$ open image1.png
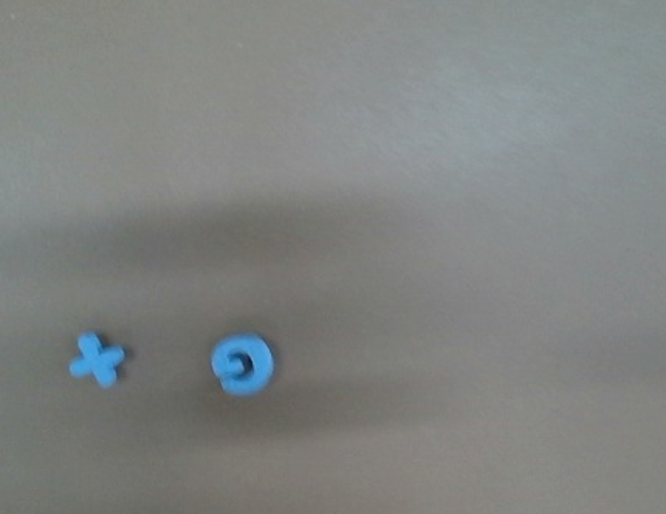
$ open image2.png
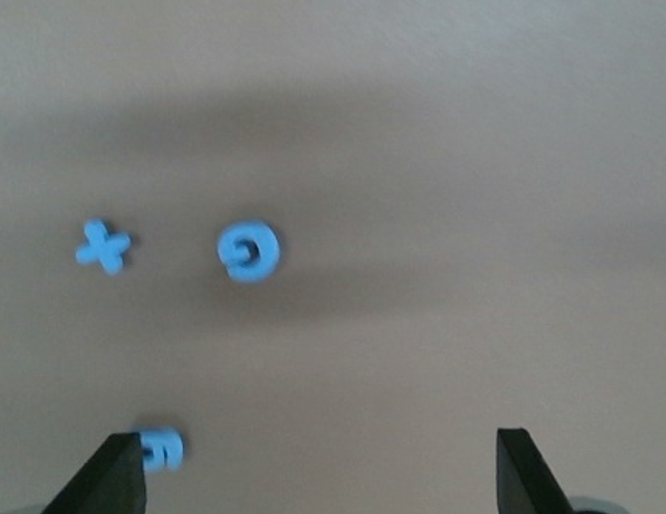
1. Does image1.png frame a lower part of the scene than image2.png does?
no
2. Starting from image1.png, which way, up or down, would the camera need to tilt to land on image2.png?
down
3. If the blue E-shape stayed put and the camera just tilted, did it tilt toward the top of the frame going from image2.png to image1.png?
yes
